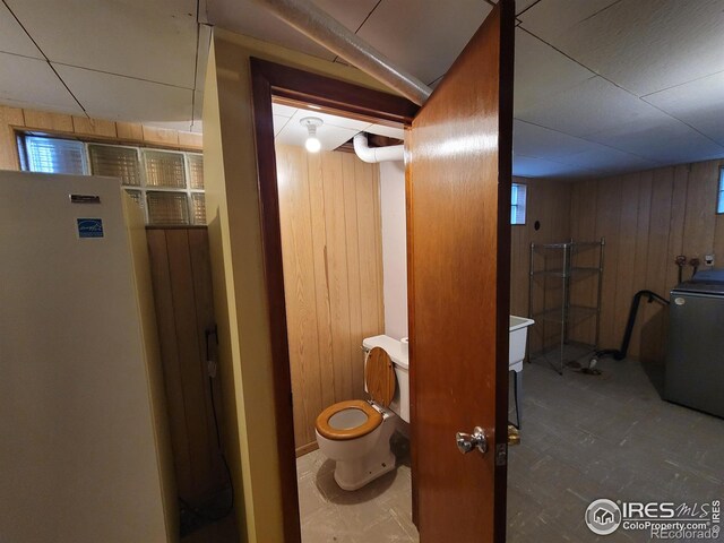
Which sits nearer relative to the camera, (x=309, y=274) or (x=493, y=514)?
(x=493, y=514)

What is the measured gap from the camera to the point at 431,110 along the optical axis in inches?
39.6

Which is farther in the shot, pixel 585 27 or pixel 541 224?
pixel 541 224

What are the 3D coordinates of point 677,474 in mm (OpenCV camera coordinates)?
(1984, 1279, 1778)

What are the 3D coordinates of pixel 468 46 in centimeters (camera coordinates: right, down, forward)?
(29, -61, 76)

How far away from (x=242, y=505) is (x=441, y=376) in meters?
1.08

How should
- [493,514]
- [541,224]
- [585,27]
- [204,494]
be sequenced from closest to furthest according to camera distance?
[493,514], [585,27], [204,494], [541,224]

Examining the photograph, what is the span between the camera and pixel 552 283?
3.76 metres

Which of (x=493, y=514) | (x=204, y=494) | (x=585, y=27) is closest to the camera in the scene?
(x=493, y=514)

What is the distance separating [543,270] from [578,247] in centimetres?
76

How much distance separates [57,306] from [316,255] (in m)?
1.38

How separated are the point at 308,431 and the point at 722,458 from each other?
2.82 m

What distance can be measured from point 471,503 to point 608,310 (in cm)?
395

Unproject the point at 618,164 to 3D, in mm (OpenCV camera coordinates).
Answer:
(2634, -1099, 2902)

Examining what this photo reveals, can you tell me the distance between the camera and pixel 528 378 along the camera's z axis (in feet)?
10.2

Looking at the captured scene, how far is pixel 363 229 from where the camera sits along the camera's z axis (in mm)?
2266

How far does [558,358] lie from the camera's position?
11.8ft

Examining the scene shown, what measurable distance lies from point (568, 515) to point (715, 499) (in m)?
0.85

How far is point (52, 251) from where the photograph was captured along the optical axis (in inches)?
32.4

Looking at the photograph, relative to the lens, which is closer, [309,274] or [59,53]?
[59,53]

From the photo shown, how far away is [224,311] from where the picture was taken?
125cm

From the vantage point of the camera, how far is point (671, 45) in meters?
1.04

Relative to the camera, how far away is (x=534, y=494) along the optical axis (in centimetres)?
170
